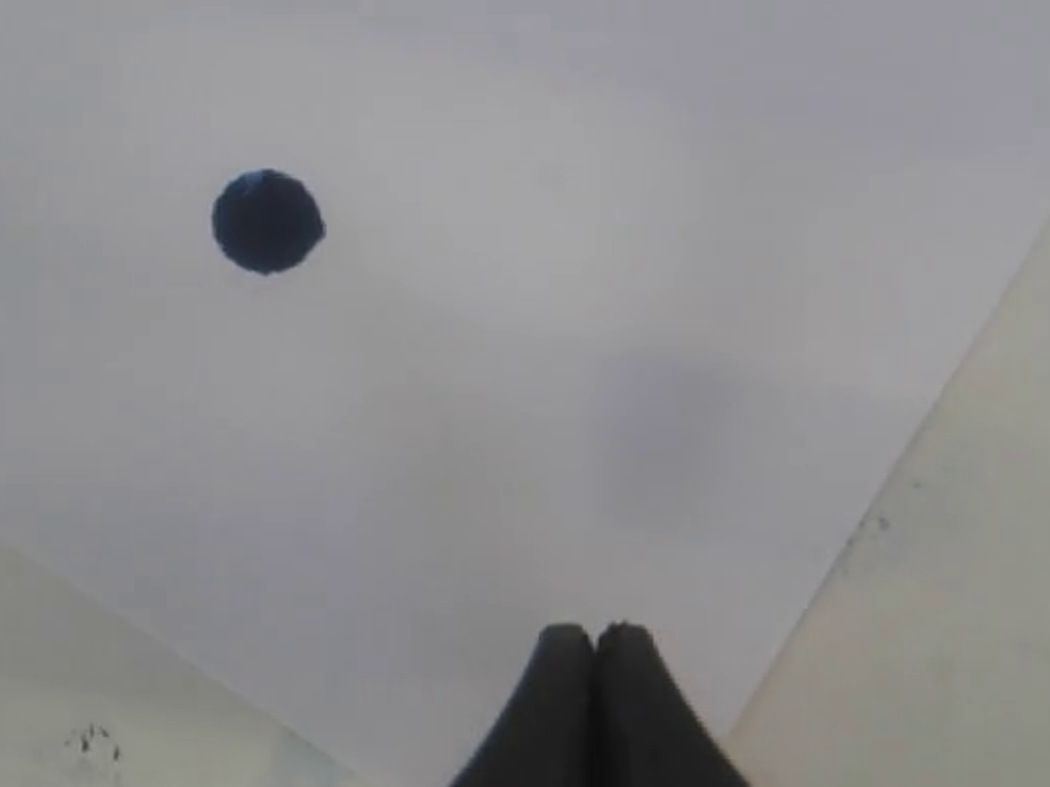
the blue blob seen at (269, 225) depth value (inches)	5.9
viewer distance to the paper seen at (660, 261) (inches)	6.0
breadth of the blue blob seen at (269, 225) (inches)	0.6
